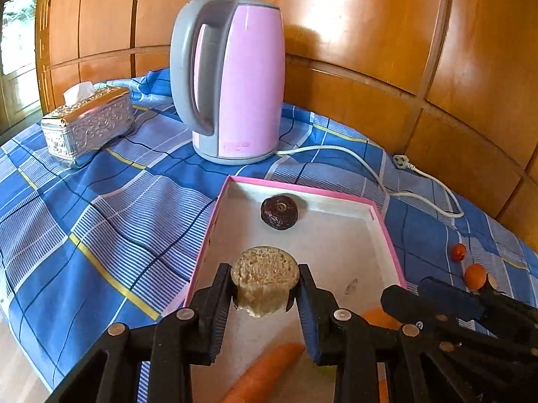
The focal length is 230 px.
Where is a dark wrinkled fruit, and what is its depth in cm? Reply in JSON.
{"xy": [280, 212], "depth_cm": 24.2}
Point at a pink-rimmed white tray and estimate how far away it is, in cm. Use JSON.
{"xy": [358, 244], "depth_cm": 24.8}
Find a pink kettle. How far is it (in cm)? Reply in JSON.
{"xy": [234, 78], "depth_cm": 25.1}
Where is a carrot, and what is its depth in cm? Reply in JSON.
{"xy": [249, 391], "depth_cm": 11.0}
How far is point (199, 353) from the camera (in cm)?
6.3
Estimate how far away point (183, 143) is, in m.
0.372
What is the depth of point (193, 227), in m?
0.239
